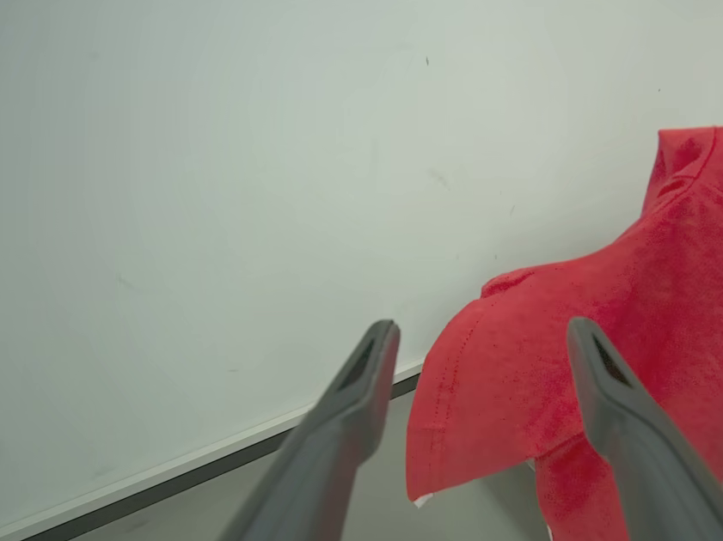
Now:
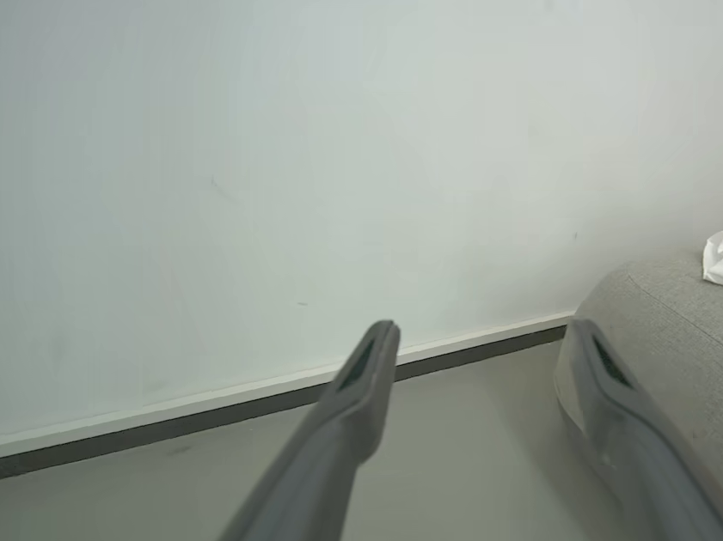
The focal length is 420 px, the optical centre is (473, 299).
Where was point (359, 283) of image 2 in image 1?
[292, 339]
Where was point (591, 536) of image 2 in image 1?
[537, 539]
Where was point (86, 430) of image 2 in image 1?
[42, 524]
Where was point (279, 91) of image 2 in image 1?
[178, 183]
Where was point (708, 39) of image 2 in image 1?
[593, 64]
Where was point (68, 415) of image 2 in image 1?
[21, 512]
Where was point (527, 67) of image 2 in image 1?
[422, 119]
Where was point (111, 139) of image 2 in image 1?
[16, 257]
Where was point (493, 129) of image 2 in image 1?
[398, 179]
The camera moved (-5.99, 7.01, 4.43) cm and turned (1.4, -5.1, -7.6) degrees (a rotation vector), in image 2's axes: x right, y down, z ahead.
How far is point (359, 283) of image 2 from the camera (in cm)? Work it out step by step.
In image 1: (292, 339)
Lens distortion: small
Without the rotation = (292, 339) rotated by (-1.4, 5.1, 7.6) degrees = (330, 327)
Disparity in y = 327 - 283 = 44 px
Pixels from centre = 327 - 299 = 28 px
Depth = (focal length * move down - pixels from centre * move ahead) / disparity = (420 * 7.01 - 28 * 4.43) / 44 = (2944.2 - 124.04) / 44 = 2820.16 / 44 = 64.1 cm
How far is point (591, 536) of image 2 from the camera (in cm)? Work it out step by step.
In image 1: (537, 539)
Lens distortion: small
Without the rotation = (537, 539) rotated by (-1.4, 5.1, 7.6) degrees = (543, 566)
Disparity in x = 543 - 591 = -48 px
Pixels from centre = 543 - 473 = 70 px
Depth = (focal length * move right - pixels from centre * move ahead) / disparity = (420 * (-5.99) - 70 * 4.43) / (-48) = (-2515.8 - 310.1) / (-48) = -2825.9 / (-48) = 58.9 cm
